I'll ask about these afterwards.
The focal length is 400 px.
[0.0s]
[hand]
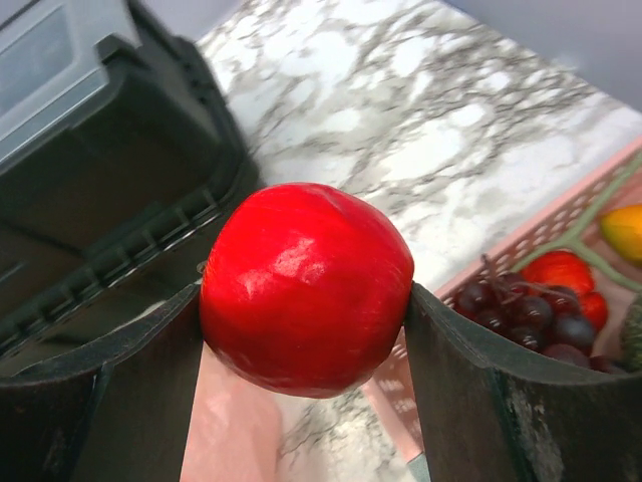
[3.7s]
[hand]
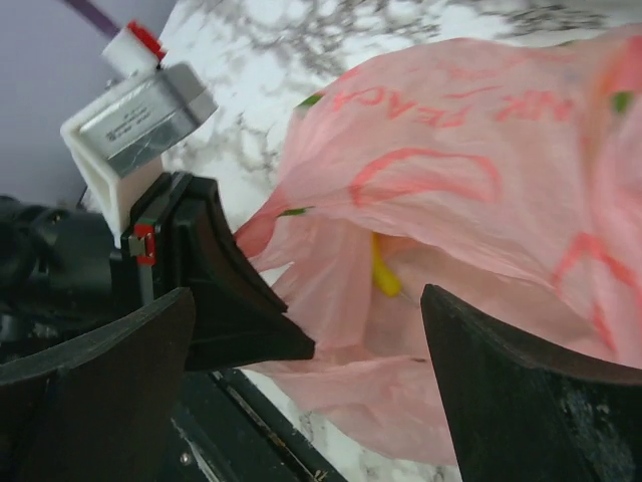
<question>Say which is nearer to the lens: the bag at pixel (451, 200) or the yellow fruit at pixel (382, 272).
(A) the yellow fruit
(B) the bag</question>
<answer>B</answer>
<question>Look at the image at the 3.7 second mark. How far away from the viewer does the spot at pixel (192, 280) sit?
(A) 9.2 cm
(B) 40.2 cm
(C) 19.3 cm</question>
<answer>C</answer>
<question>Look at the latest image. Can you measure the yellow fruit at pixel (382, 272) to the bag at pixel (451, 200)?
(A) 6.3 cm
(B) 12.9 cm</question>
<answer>B</answer>
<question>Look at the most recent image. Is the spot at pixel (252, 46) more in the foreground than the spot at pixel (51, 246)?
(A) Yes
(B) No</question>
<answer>B</answer>
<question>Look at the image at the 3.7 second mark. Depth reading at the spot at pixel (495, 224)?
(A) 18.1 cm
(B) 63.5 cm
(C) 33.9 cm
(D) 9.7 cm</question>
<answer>A</answer>
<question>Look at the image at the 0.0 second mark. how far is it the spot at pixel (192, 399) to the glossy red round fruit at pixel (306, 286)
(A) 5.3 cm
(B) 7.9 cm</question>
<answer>A</answer>
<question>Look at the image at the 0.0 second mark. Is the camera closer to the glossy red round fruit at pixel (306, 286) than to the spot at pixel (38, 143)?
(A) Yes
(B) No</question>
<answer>A</answer>
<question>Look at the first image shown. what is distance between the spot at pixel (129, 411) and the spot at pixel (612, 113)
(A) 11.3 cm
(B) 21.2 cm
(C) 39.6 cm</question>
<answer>C</answer>
